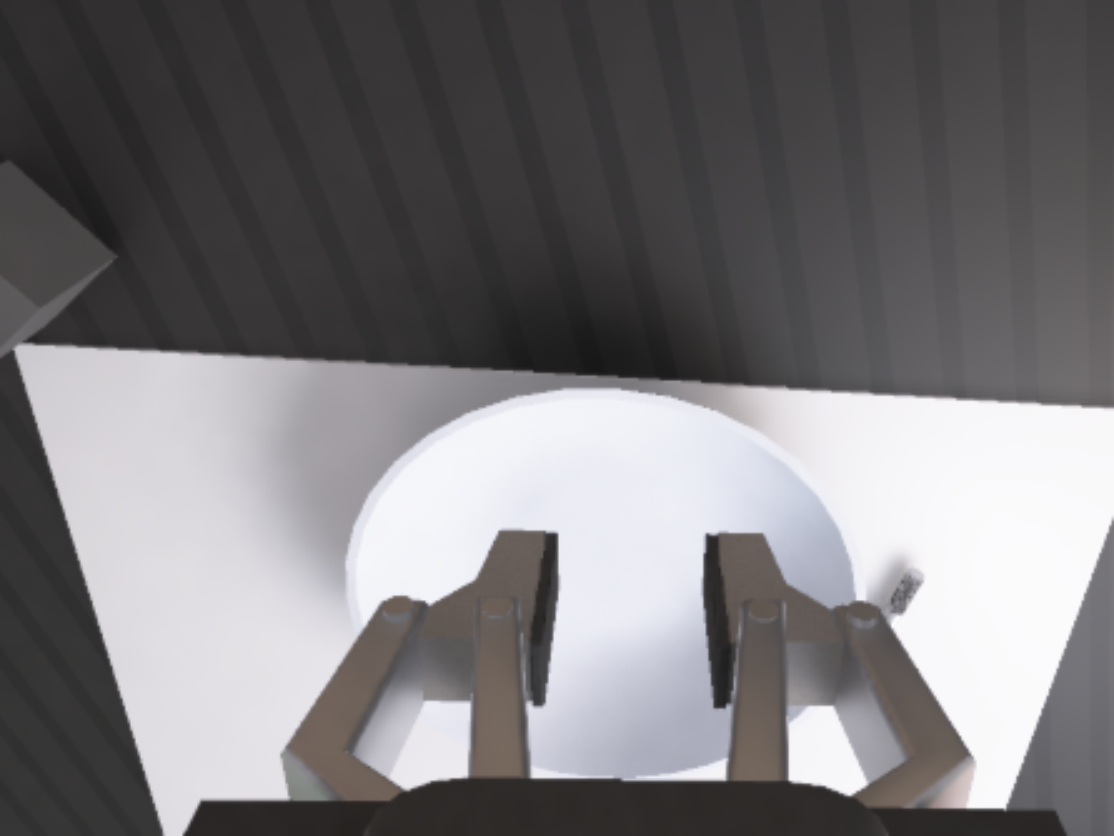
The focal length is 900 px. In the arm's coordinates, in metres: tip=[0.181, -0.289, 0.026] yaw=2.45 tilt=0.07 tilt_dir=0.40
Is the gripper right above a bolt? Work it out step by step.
Bolt: at (904, 596)
Spot straight below the gripper: (646, 310)
Error right in the picture ≈ 0.085 m
Error up in the picture ≈ -0.095 m
Picture right, in the arm's axes = (cos(yaw), sin(yaw)) = (cos(2.45), sin(2.45)) = (-0.770, 0.638)
Picture up, in the arm's axes = (-sin(yaw), cos(yaw)) = (-0.638, -0.770)
Move = error right · picture right + error up · picture up = 0.085 · (-0.770, 0.638) + (-0.095) · (-0.638, -0.770) = (-0.005, 0.127) m
Target = tip + move = (0.181, -0.289) + (-0.005, 0.127) = (0.176, -0.162) m
Distance to move = √((-0.005)² + 0.127²) = 0.127 m
Lined up (within 0.02 m)? 0.127 ≥ 0.02, so no
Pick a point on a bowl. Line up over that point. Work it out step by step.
Bowl: at (614, 559)
Spot straight below the gripper: (646, 310)
Error right in the picture ≈ -0.007 m
Error up in the picture ≈ -0.087 m
Picture right, in the arm's axes = (cos(yaw), sin(yaw)) = (cos(2.45), sin(2.45)) = (-0.770, 0.638)
Picture up, in the arm's axes = (-sin(yaw), cos(yaw)) = (-0.638, -0.770)
Move = error right · picture right + error up · picture up = -0.007 · (-0.770, 0.638) + (-0.087) · (-0.638, -0.770) = (0.061, 0.063) m
Target = tip + move = (0.181, -0.289) + (0.061, 0.063) = (0.242, -0.226) m
Distance to move = √(0.061² + 0.063²) = 0.088 m
Already lined up (within 0.02 m)? 0.088 ≥ 0.02, so no
